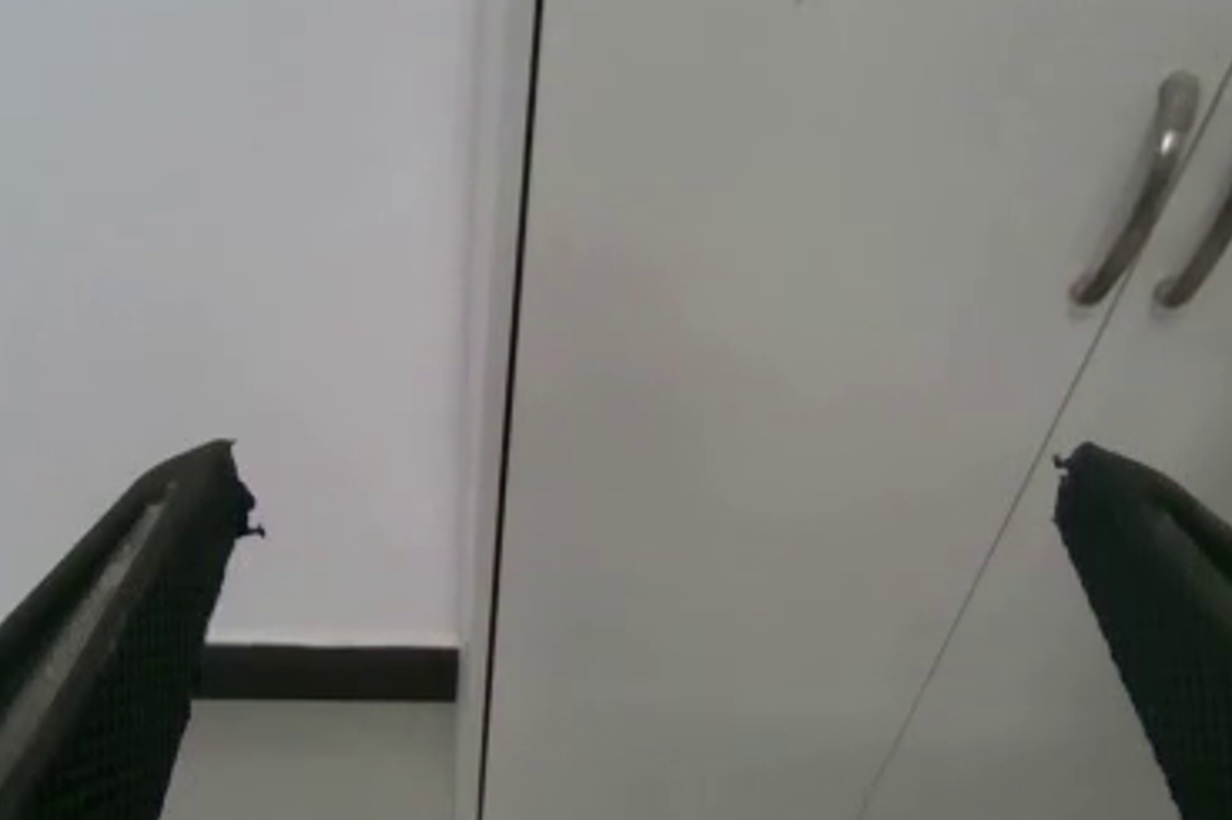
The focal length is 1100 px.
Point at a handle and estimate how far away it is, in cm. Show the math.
Location: (1170, 125)
Opposite edges: (1093, 303), (1193, 76)
Apparent span = sqrt((1193 - 1093)^2 + (303 - 76)^2) = 248 px
Real span ≈ 9.2 cm
Distance from the camera = focal length * real span / apparent span = 1100 * 9.2 / 248 = 40.8 cm
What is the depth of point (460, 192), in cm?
70.3
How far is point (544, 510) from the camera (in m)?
0.51
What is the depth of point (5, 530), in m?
0.86
